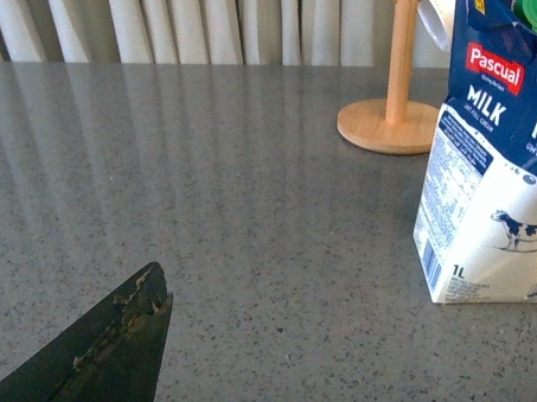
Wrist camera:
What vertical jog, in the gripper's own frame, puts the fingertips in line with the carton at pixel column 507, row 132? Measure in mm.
36mm down
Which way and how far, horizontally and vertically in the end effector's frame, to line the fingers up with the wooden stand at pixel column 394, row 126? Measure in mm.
77mm right and 144mm down
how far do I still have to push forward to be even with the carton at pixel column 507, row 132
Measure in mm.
143mm
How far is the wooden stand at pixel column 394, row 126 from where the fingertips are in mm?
417mm
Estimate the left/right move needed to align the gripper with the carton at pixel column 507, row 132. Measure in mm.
91mm right
